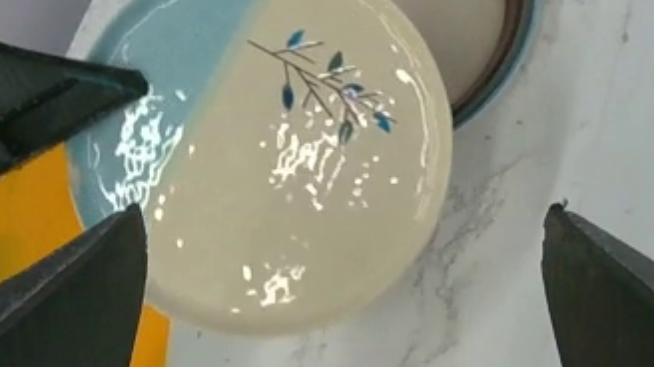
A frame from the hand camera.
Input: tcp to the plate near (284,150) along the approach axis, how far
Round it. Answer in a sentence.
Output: Along the gripper's pointing direction, the plate near (284,150) lies ahead of the fingertips by 18 cm.
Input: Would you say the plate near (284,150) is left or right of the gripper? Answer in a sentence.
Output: To grasp the plate near (284,150), the jaws have to slide left.
